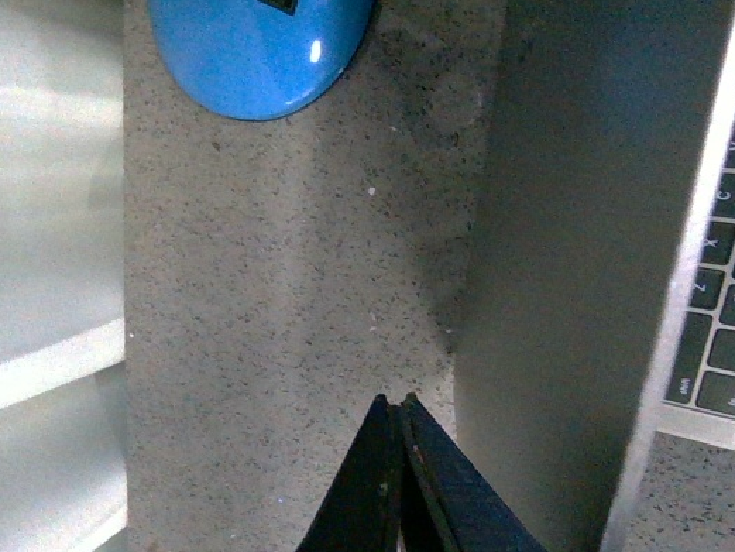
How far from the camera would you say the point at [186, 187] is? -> ~13.4 inches
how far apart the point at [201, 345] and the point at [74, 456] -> ~5.1 inches
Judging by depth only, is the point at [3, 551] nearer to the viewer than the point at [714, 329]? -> nope
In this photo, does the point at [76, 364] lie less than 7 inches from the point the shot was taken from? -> nope
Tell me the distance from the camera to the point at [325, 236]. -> ~12.1 inches
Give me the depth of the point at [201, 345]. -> ~14.0 inches
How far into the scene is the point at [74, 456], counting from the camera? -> ~14.9 inches
